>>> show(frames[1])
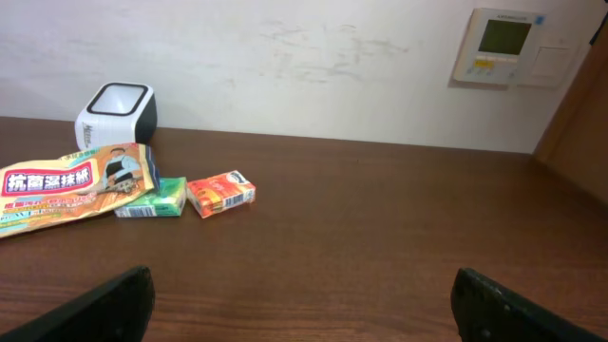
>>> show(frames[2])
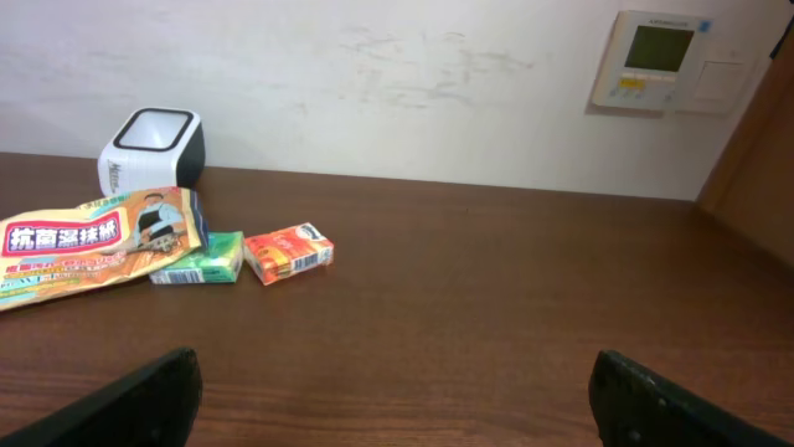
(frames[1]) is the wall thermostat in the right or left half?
Right
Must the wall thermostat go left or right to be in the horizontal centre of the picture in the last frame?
Left
